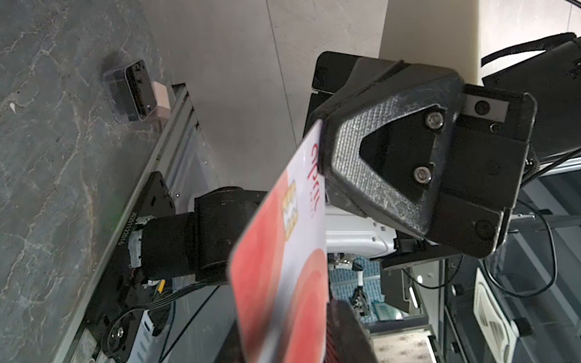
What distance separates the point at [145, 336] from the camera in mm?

435 millimeters

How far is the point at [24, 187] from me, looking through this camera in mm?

287 millimeters

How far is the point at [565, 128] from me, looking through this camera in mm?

201 millimeters

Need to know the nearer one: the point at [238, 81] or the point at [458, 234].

the point at [458, 234]

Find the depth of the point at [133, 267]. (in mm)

409 millimeters

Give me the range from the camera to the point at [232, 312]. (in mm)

747 millimeters

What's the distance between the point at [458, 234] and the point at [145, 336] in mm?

379 millimeters

